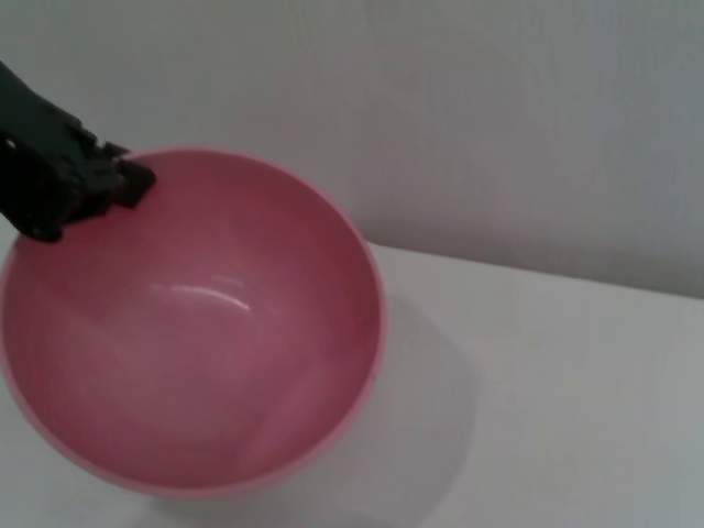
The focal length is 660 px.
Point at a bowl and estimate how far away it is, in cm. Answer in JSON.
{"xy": [193, 331], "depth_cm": 35.3}
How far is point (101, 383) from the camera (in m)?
0.32
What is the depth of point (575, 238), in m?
0.45
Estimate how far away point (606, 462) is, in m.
0.36
